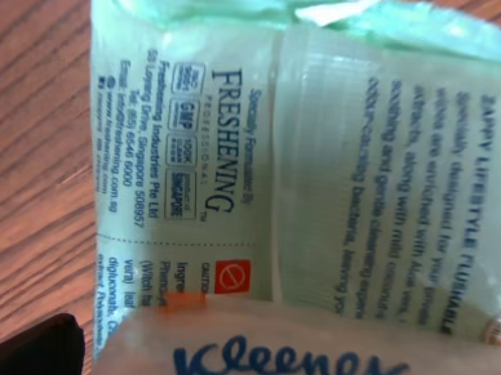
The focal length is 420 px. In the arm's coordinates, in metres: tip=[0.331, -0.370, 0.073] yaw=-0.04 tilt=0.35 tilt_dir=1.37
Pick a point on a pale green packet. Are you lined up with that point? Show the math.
Pale green packet: at (193, 21)
Going straight down, the gripper lands at: (286, 252)
Offset right in the picture ≈ -0.017 m
Offset up in the picture ≈ 0.060 m
Picture right, in the arm's axes = (cos(yaw), sin(yaw)) = (cos(-0.04), sin(-0.04)) = (0.999, -0.040)
Picture up, in the arm's axes = (-sin(yaw), cos(yaw)) = (0.040, 0.999)
Move = offset right × picture right + offset up × picture up = -0.017 × (0.999, -0.040) + 0.060 × (0.040, 0.999) = (-0.015, 0.061) m
Target = tip + move = (0.331, -0.370) + (-0.015, 0.061) = (0.316, -0.309) m
Length of the move = √((-0.015)² + 0.061²) = 0.063 m
Lined up (within 0.02 m)? 0.063 ≥ 0.02, so no
